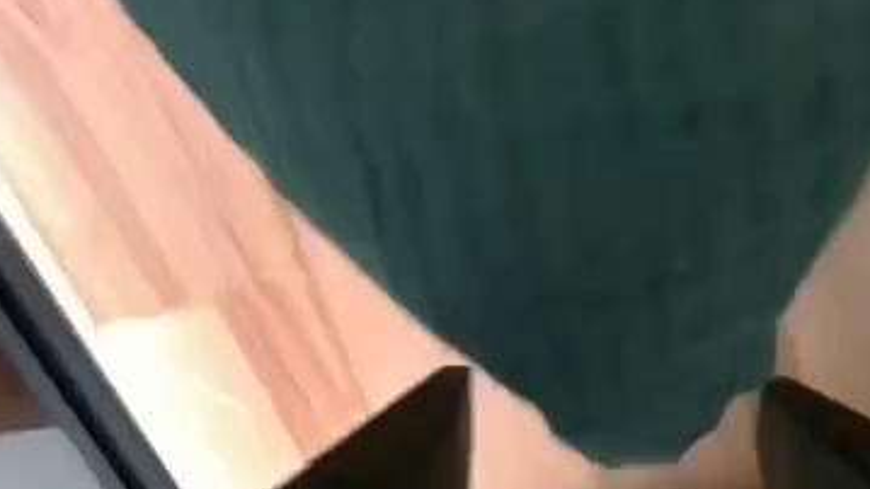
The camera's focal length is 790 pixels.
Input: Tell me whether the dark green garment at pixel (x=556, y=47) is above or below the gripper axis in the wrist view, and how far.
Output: Up by 46 mm
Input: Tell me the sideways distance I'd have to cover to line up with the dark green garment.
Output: Left by 9 mm
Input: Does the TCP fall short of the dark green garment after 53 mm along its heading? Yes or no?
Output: No
